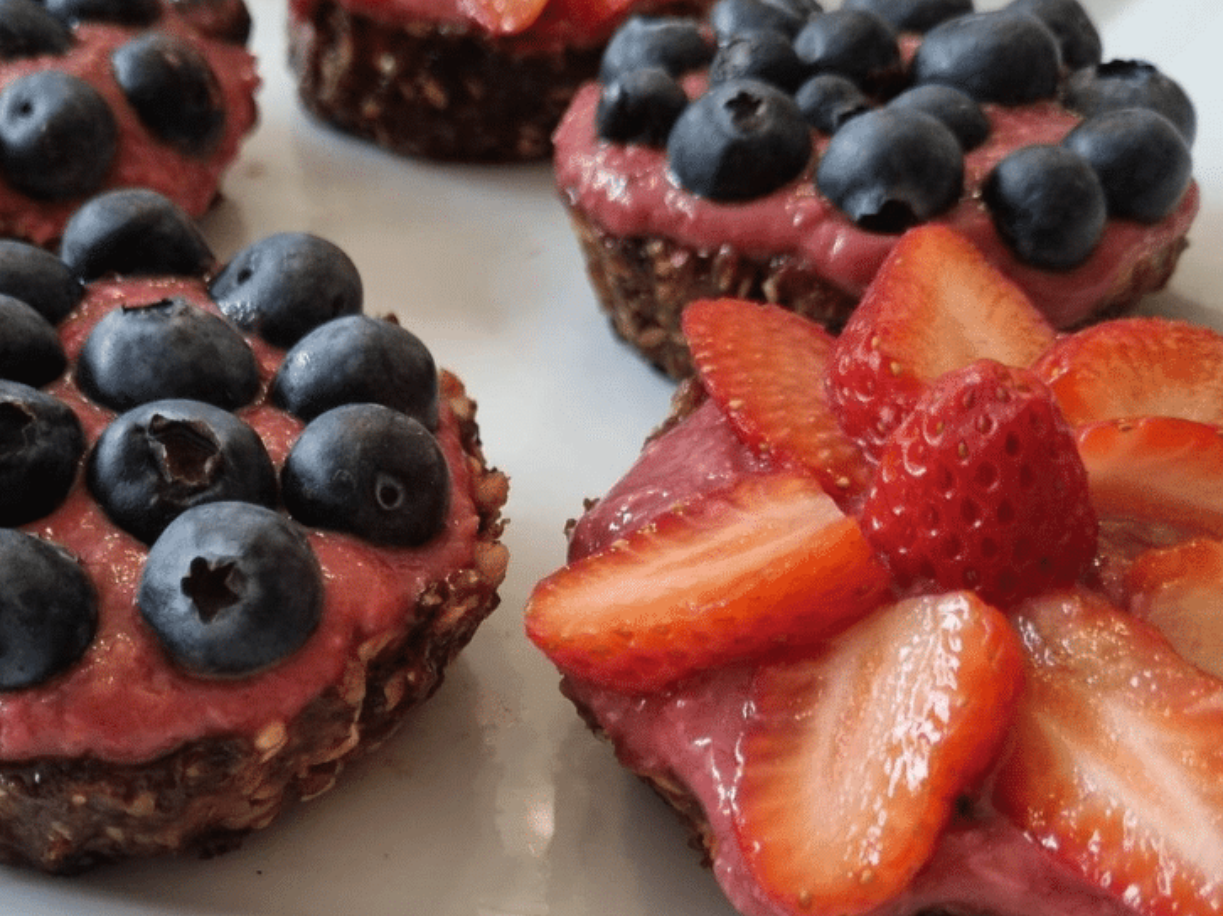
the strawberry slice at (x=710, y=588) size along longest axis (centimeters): 3.1
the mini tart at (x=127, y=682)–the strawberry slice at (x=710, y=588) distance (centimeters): 5.1
